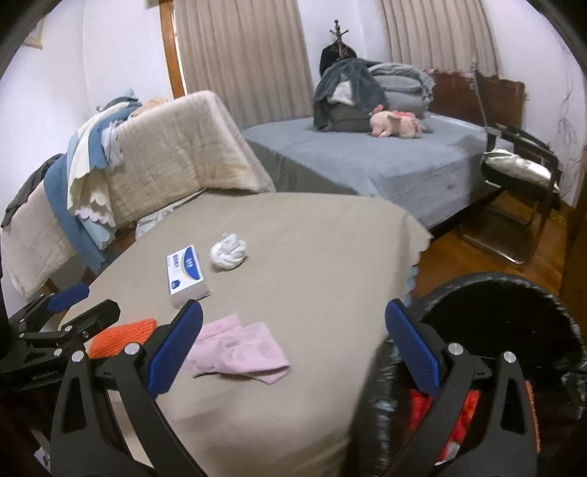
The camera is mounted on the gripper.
For the spot at 325,175 versus the spot at 350,291, closer to the camera is the spot at 350,291.
From the lens, the spot at 214,71 is about 176.5cm away.
The spot at 118,361 has a depth from the camera of 5.4cm.
